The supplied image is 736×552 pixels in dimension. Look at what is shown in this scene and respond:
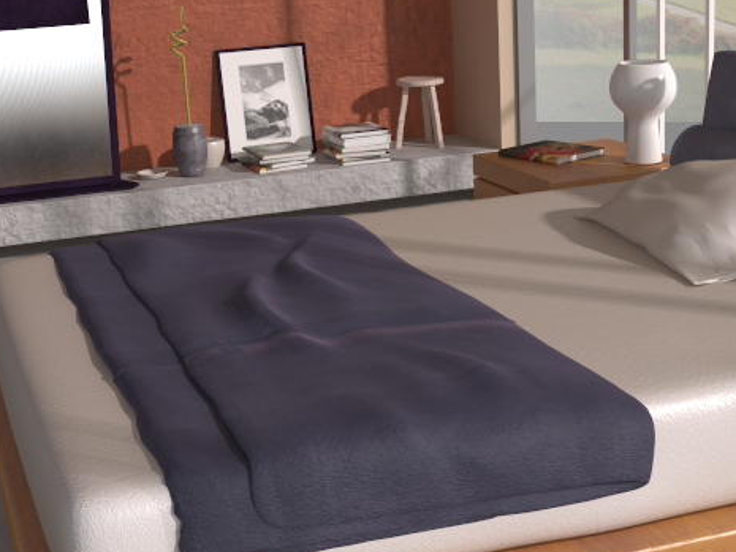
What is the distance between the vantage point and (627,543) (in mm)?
2606

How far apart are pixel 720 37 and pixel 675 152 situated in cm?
1936

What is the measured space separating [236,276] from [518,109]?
3.67 meters

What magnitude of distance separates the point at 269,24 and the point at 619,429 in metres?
4.77

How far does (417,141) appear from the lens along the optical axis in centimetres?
726

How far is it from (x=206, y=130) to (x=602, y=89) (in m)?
17.5

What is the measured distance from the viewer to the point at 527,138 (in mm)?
6900

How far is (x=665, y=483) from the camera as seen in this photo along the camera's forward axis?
2644 mm

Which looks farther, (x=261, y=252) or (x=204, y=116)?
(x=204, y=116)

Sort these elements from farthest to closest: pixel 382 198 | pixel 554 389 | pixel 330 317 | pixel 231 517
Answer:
pixel 382 198, pixel 330 317, pixel 554 389, pixel 231 517

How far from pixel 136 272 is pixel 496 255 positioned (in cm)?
93

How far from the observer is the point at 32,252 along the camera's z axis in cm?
648

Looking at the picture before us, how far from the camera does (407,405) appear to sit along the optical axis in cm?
253

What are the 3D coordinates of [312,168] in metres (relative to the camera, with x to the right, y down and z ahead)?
(-0.26, -0.51, 6.67)

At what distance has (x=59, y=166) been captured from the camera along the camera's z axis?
6.29 m

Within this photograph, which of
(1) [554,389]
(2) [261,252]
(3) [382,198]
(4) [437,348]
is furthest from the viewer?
(3) [382,198]

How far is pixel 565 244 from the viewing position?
148 inches

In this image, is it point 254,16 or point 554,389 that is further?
point 254,16

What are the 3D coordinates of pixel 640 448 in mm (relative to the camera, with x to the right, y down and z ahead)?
(490, 311, 2550)

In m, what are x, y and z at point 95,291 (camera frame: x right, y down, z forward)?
(-0.68, 0.04, 3.46)

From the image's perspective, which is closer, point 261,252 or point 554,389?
point 554,389

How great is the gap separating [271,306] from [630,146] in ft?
6.75

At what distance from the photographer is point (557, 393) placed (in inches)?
102
